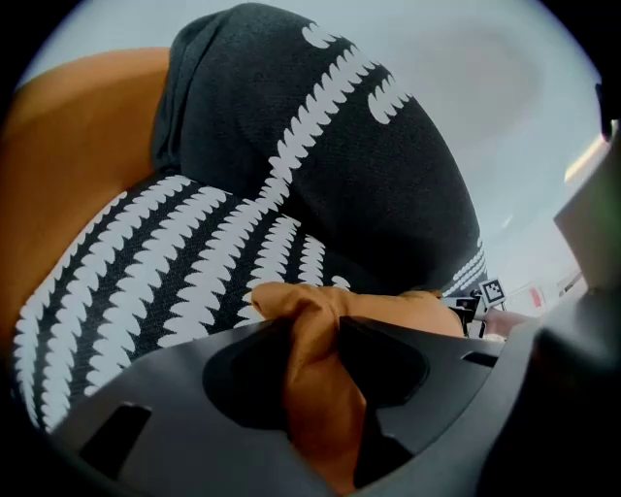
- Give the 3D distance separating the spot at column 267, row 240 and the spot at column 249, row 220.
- 3.9 cm
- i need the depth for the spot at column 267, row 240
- 19.9 cm
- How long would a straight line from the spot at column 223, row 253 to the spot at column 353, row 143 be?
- 21.4 cm
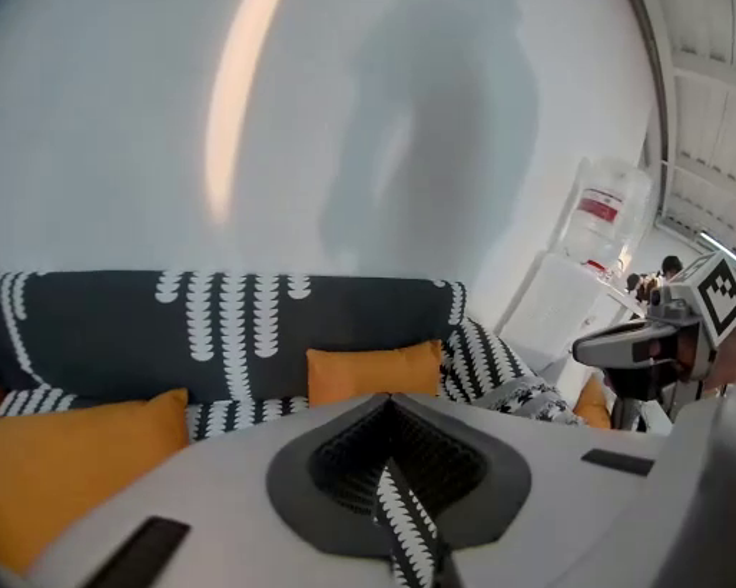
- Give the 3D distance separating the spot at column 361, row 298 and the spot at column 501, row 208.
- 50.8 cm
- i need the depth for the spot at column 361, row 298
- 49.9 cm
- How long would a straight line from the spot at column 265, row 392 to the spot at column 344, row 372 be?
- 20.7 cm
